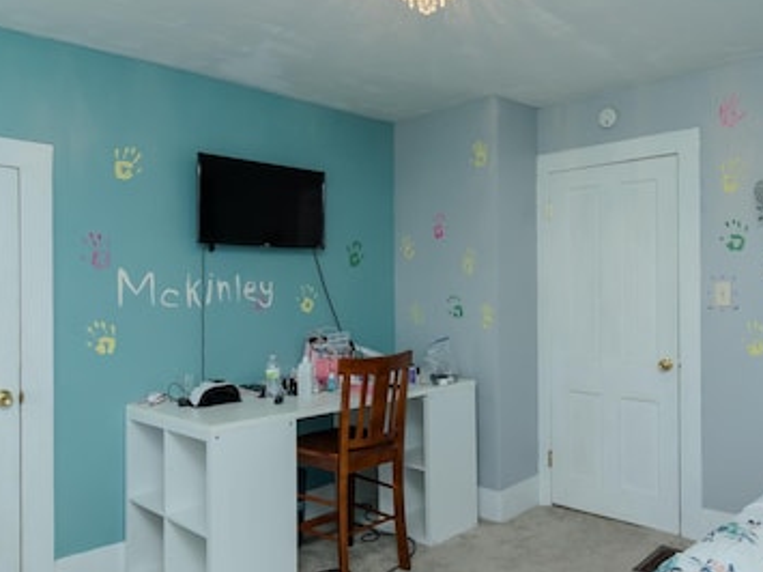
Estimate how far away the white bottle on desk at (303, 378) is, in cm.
312.9
